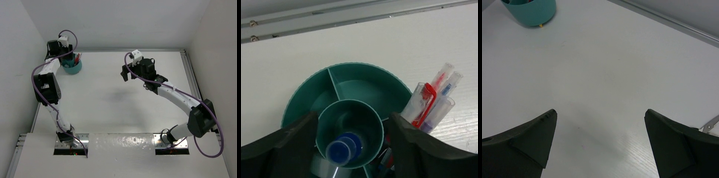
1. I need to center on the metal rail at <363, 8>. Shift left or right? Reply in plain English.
The side of the gripper that the metal rail at <363, 8> is on is the right.
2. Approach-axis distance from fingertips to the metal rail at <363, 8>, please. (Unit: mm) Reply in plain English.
The along-axis distance from the fingertips to the metal rail at <363, 8> works out to 253 mm.
